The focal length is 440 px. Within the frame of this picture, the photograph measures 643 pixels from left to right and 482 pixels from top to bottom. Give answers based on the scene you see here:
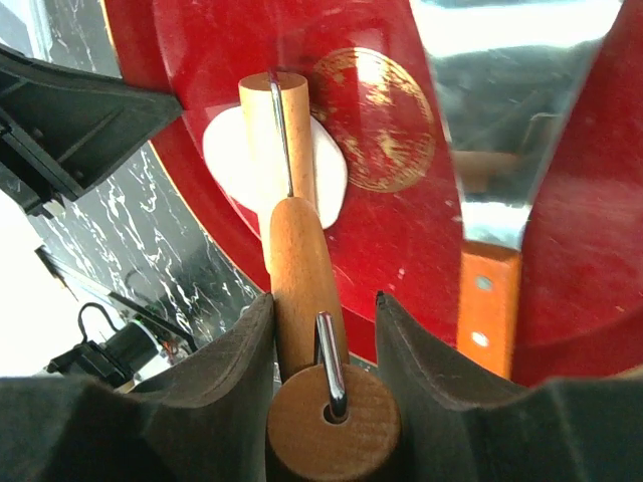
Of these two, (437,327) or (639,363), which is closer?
(639,363)

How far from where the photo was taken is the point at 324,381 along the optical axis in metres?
0.100

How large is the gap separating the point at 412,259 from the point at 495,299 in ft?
0.211

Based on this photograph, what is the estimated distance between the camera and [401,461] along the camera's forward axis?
0.091 meters

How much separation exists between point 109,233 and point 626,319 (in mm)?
512

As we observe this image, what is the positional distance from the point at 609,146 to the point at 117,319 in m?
0.746

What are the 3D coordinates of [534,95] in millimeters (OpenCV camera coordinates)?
(71, -48, 141)

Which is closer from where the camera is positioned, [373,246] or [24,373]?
[373,246]

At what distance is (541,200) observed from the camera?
0.173 m

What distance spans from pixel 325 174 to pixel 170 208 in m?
0.207

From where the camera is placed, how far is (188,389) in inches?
2.77

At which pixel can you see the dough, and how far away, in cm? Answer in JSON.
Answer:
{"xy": [224, 162], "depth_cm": 25.3}

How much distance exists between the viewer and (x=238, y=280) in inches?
15.17

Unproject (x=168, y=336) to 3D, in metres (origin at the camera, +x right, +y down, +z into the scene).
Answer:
(-0.214, 0.134, 0.614)

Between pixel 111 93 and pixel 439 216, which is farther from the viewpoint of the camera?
pixel 111 93

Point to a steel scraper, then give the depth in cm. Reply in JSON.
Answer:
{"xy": [491, 192], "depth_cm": 16.5}

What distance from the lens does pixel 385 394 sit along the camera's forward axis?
9.7 cm

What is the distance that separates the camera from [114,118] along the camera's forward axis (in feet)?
0.833

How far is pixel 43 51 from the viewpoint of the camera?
1.155 ft
